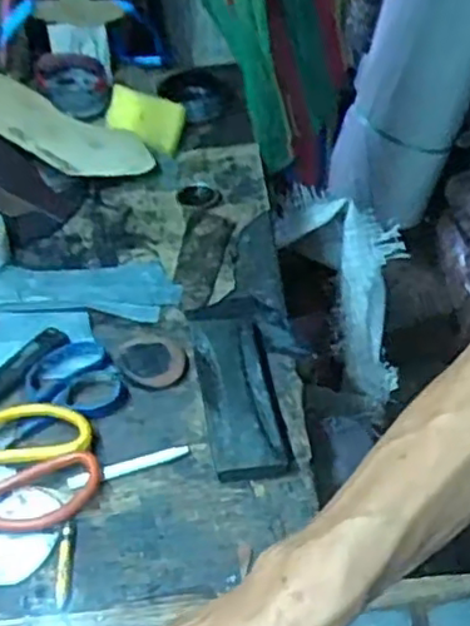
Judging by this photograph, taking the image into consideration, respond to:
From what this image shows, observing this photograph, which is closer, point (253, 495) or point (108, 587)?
point (108, 587)

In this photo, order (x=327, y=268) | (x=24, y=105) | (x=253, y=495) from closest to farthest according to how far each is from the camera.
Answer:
(x=253, y=495)
(x=24, y=105)
(x=327, y=268)

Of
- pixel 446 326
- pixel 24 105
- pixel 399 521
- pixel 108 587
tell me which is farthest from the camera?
pixel 446 326

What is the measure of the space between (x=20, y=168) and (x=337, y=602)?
61.6 centimetres

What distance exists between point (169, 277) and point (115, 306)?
5.9 cm

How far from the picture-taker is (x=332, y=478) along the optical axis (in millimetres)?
1084

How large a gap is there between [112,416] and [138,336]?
3.25 inches

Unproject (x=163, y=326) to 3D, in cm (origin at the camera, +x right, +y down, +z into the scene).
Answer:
(-5.9, 1.3, 64.1)

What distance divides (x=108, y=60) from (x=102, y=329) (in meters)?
0.429

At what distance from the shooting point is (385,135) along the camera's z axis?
1980 millimetres

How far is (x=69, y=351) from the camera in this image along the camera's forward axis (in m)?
0.611

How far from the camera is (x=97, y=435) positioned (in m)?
0.560

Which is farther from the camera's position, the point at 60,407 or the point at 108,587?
the point at 60,407

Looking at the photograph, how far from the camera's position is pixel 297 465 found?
53.8 cm

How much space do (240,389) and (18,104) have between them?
1.419ft

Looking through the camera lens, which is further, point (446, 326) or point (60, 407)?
point (446, 326)

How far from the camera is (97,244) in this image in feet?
2.461

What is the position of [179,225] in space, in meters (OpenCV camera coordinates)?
(-0.052, -0.082, 0.768)

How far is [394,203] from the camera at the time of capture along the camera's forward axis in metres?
2.040

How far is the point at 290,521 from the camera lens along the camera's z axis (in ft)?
1.656

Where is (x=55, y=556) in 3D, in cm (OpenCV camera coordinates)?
(-11.8, 16.2, 48.9)

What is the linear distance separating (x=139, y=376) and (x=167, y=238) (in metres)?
0.201

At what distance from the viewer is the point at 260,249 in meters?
0.745
